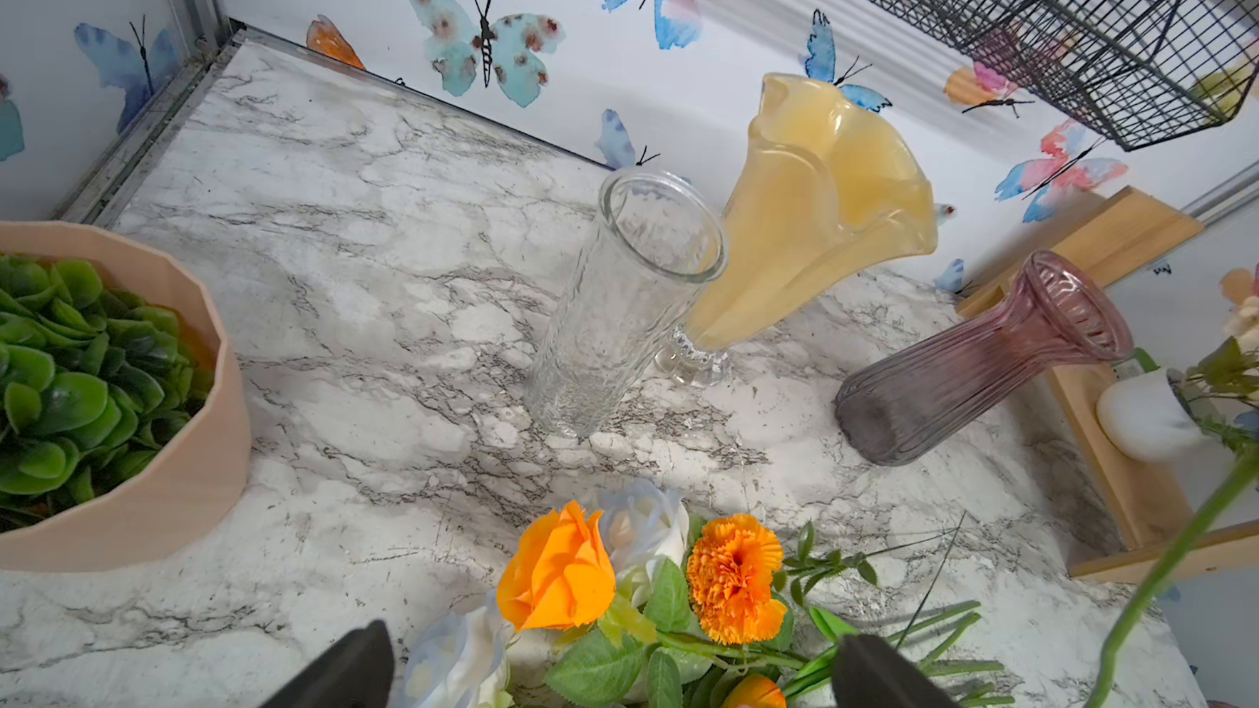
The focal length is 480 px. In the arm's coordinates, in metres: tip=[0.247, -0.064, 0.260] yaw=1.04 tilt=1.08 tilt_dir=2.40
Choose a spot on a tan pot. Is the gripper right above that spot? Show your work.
Tan pot: at (53, 389)
Going straight down, the gripper lands at: (475, 688)
Gap right in the image ~ -0.189 m
Gap up in the image ~ 0.092 m
Image right, in the arm's axes = (cos(yaw), sin(yaw)) = (cos(1.04), sin(1.04)) = (0.506, 0.862)
Image up, in the arm's axes = (-sin(yaw), cos(yaw)) = (-0.862, 0.506)
Move = gap right * image right + gap up * image up = -0.189 * (0.506, 0.862) + 0.092 * (-0.862, 0.506) = (-0.175, -0.116) m
New position = tip + move = (0.247, -0.064) + (-0.175, -0.116) = (0.072, -0.180) m
Length of the move = sqrt((-0.175)**2 + (-0.116)**2) = 0.210 m
Lined up (within 0.02 m)? 0.210 >= 0.02, so no
